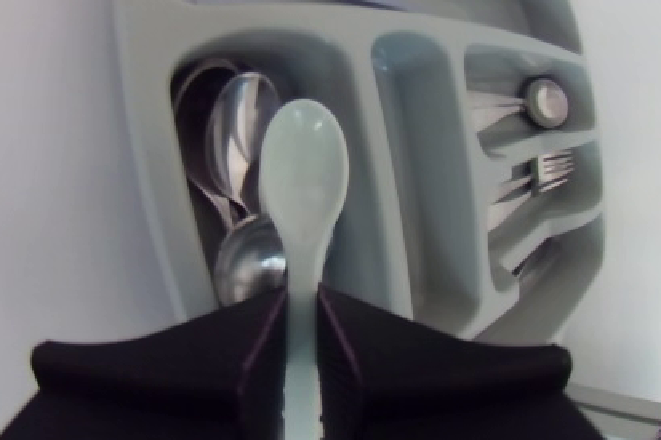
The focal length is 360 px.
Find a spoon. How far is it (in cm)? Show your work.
Pixel: (245, 108)
Edges: (228, 196), (251, 73)
Apparent size = √((251 − 228)² + (196 − 73)²) = 125 px
Actual size ≈ 3.8 cm
Distance = focal length × actual size / apparent size = 360 × 3.8 / 125 = 10.9 cm
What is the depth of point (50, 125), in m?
0.10
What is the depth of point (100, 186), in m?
0.11
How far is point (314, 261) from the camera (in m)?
0.10
